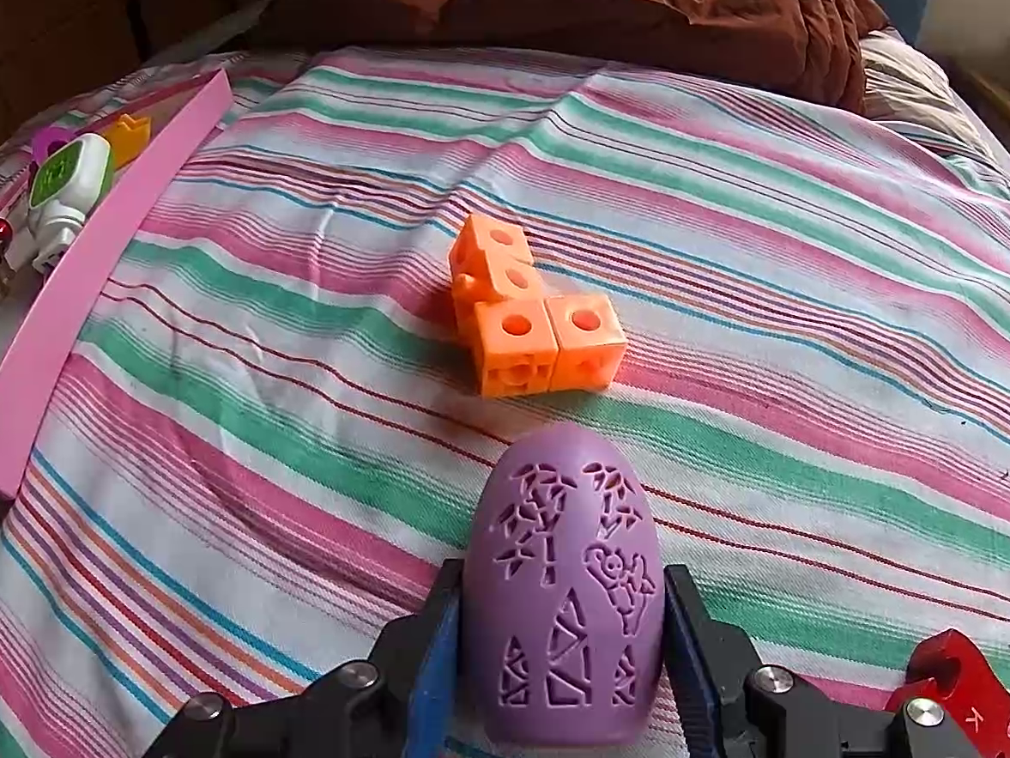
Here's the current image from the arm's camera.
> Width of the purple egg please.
To fit around the purple egg, the fingers should spread 0.041 m.
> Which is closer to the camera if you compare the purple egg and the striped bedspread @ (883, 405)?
Of the purple egg and the striped bedspread, the one in front from the camera's view is the purple egg.
